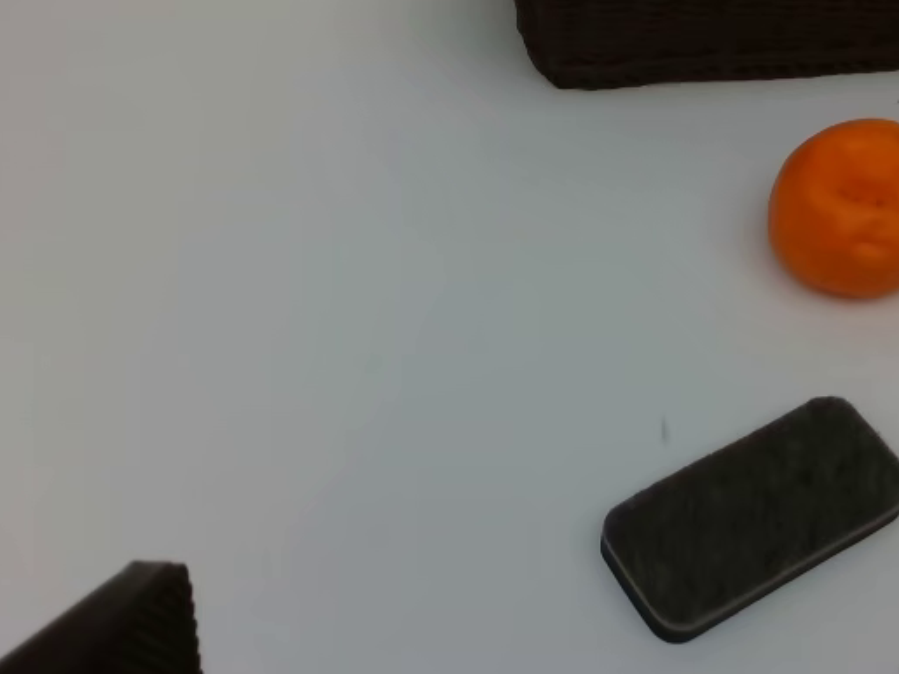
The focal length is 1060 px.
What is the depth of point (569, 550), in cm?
38.9
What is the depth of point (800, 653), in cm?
36.8
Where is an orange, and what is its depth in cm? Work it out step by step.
Location: (864, 203)
Edges: (863, 119), (863, 297)
Size in the image = 297 - 119 = 178 px
True size ≈ 7.4 cm
Depth = focal length · true size / size in the image = 1060 · 7.4 / 178 = 44.1 cm
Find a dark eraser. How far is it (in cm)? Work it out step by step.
Location: (770, 505)
Edges: (624, 589), (880, 439)
Size in the image = √((880 - 624)² + (589 - 439)²) = 297 px
True size ≈ 11.3 cm
Depth = focal length · true size / size in the image = 1060 · 11.3 / 297 = 40.3 cm
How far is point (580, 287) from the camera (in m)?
0.456
